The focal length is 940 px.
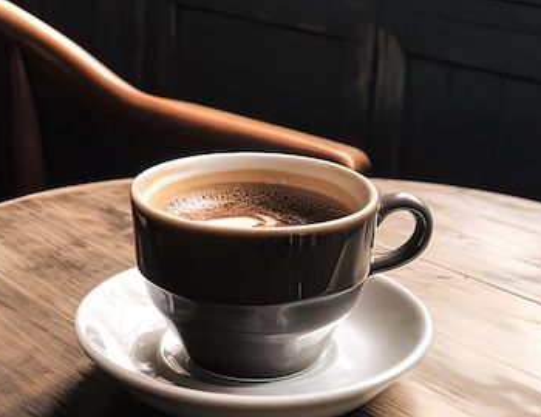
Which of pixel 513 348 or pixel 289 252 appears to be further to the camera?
pixel 513 348

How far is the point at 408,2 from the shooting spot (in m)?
1.24

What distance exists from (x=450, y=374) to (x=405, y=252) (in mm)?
85

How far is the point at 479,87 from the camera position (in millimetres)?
1208

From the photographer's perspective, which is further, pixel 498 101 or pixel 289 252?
pixel 498 101

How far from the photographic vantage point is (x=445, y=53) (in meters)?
1.22

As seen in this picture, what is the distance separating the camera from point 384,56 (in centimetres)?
130

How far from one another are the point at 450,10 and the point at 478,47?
2.4 inches

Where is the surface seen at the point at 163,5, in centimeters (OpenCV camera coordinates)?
(-19, -35, 162)

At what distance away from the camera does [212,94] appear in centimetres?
160

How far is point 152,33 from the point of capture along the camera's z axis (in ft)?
5.47

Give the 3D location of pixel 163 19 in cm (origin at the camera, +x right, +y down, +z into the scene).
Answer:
(-19, -33, 163)

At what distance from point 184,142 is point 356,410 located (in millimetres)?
577

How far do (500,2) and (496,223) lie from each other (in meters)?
0.40

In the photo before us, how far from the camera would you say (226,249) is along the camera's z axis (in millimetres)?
483

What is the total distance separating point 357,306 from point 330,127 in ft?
2.66

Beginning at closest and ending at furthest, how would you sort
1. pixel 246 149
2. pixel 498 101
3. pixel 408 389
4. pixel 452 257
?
pixel 408 389 < pixel 452 257 < pixel 246 149 < pixel 498 101

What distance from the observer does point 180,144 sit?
1.08m

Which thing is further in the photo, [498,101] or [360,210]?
[498,101]

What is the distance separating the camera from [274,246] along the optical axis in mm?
481

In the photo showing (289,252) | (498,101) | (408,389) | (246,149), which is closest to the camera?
(289,252)

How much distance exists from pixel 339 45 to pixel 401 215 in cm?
55

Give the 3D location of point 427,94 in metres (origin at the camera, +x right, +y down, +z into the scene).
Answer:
(0.21, -0.15, 1.27)
